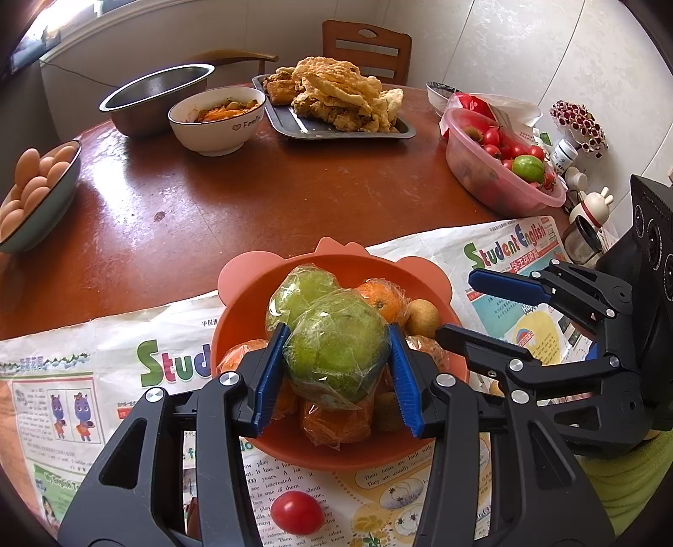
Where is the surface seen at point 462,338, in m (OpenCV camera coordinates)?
(0.064, 0.035, 0.118)

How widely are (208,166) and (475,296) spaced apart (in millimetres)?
299

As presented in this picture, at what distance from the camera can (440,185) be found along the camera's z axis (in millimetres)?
293

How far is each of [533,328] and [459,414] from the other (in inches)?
8.50

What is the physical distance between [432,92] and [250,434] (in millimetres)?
561

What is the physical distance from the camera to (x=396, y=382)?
9.4cm

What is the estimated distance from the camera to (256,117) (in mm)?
229

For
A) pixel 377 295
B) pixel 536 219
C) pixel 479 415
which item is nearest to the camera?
pixel 479 415

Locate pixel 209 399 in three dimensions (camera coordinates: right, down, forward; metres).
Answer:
(-0.038, 0.039, 0.065)

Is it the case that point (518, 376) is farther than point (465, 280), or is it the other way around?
point (465, 280)

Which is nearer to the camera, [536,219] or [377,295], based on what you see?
[377,295]

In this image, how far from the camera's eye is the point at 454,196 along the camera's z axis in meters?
0.29

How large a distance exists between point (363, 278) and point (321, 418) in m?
0.10

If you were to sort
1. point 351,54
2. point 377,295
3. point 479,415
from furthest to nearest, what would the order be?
point 351,54
point 377,295
point 479,415

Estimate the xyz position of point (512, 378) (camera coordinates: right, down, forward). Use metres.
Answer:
(0.074, 0.046, 0.084)

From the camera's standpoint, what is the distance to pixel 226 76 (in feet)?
2.50

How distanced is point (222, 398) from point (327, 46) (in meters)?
1.06

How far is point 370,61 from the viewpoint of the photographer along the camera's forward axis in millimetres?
798

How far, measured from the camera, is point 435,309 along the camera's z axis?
160 millimetres

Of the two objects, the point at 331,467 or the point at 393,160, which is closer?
the point at 331,467

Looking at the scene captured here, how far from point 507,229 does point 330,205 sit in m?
0.21

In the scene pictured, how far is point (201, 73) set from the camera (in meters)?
0.28

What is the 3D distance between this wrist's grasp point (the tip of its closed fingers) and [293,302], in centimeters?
2.8

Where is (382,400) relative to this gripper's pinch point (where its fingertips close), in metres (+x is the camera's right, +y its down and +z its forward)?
(0.026, 0.039, 0.000)

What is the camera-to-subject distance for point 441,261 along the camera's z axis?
218 millimetres

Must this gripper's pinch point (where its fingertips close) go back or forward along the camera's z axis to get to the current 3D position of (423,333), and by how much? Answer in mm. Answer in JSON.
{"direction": "forward", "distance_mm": 22}

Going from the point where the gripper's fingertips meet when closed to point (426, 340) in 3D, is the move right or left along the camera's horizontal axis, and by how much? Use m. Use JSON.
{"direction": "right", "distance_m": 0.054}
